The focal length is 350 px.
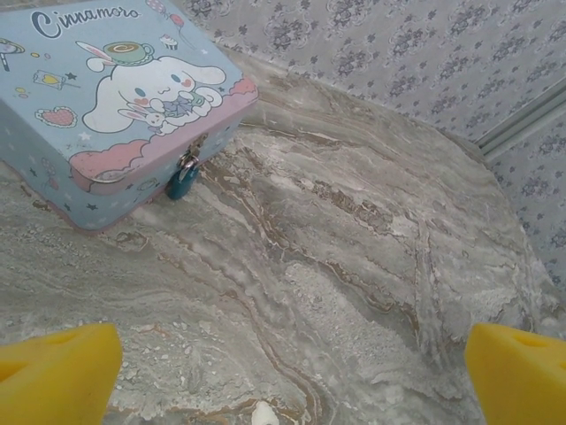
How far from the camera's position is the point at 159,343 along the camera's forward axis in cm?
23.5

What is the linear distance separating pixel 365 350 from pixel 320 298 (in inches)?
2.48

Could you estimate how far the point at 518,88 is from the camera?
2.144ft

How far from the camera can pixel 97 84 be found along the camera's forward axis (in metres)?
0.221

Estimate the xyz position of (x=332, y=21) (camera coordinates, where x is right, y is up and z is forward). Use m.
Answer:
(0.061, 0.260, 0.469)

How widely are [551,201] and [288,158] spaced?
23.04 inches

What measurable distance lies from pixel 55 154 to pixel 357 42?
0.446 metres

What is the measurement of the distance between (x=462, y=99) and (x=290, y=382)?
610mm

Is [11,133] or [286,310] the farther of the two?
[286,310]

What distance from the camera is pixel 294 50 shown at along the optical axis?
0.497 metres

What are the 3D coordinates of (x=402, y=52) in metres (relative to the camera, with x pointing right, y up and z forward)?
(0.179, 0.248, 0.533)

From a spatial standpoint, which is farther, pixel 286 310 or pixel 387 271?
pixel 387 271

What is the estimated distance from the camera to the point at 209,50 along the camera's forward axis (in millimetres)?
297

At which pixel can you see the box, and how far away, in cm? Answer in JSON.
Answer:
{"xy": [107, 88], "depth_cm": 22.3}

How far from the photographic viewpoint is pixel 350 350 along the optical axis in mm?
312

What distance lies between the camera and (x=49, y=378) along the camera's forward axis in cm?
6.9

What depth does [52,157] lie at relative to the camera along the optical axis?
19.5 cm

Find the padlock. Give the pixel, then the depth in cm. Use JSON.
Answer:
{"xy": [183, 181], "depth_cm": 28.0}

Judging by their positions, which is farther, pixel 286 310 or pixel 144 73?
pixel 286 310
